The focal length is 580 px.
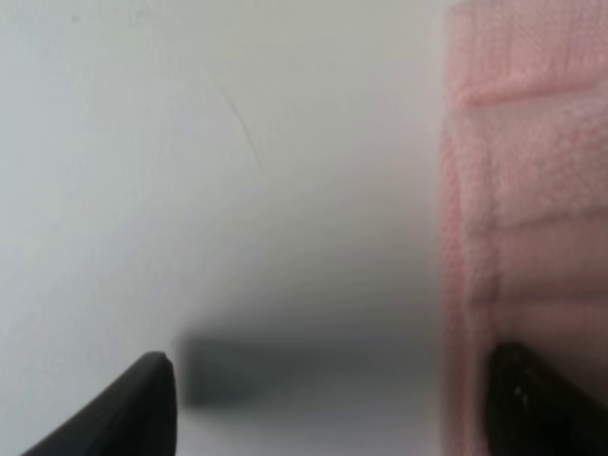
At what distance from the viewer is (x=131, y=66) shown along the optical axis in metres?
0.11

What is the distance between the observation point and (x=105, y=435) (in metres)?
0.08

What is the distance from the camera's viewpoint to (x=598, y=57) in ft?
0.35

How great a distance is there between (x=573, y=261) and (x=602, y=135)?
0.080 ft

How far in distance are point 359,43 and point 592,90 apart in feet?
0.14

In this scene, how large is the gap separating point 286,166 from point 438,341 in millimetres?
49

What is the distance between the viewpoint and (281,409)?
129mm

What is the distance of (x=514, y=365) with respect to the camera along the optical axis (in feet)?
0.34

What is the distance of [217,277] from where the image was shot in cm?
12.2

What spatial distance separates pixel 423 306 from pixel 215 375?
0.157 ft

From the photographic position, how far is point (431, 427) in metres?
0.13

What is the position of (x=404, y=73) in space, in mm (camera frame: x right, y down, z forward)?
(19, -29, 110)

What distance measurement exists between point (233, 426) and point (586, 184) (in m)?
0.09

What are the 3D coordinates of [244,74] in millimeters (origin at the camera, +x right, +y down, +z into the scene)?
(-11, -29, 112)

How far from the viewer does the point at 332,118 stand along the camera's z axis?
113 mm

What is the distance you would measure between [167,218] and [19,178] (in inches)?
1.22

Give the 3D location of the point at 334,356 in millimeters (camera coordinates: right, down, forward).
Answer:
(7, 28, 125)

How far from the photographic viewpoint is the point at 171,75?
0.368 feet
